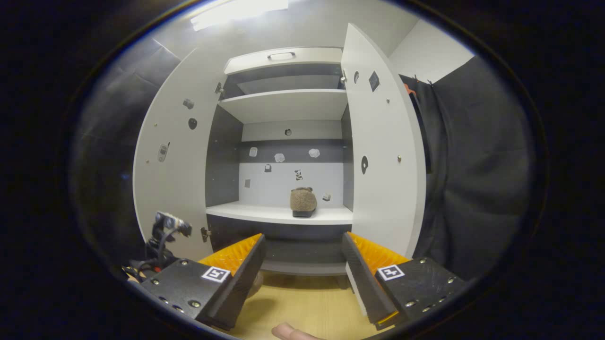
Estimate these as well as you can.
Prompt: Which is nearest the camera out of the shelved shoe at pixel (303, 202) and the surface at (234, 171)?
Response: shelved shoe at pixel (303, 202)

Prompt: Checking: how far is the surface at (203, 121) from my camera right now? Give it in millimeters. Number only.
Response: 388

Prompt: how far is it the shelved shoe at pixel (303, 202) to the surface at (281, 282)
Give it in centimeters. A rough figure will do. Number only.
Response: 38

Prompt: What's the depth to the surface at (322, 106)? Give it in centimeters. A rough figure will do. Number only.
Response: 55

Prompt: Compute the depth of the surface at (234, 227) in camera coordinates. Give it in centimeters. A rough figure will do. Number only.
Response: 61

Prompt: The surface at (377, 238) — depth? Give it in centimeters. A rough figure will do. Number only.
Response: 21

